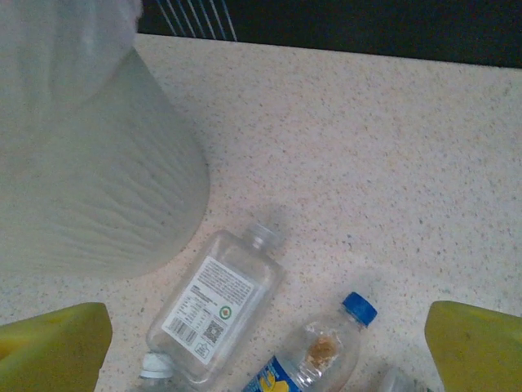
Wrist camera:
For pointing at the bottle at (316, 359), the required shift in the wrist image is down.
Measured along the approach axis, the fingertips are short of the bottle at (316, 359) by 0.118 m.
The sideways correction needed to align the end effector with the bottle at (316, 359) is 0.045 m to the right.
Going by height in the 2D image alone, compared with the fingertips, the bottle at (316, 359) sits lower.
